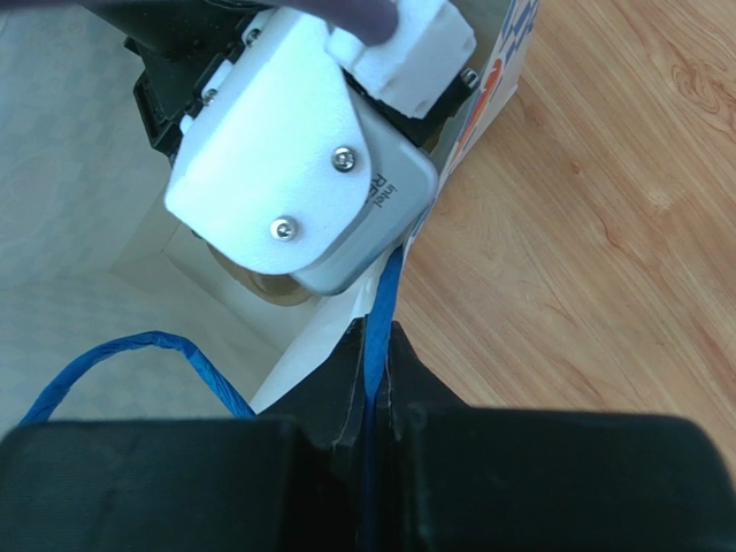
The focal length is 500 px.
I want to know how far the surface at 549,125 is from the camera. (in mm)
370
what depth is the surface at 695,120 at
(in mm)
357
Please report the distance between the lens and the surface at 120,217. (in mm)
414
